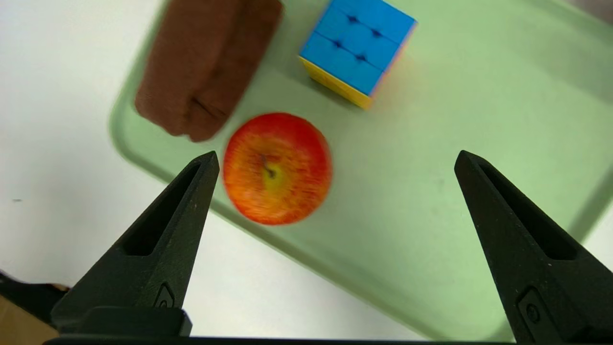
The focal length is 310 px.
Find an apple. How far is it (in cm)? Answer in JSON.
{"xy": [278, 161], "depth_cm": 19.2}
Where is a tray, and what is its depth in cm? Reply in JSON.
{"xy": [496, 89], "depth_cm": 23.7}
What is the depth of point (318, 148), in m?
0.193
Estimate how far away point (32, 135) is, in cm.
28.8
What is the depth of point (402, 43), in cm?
19.0
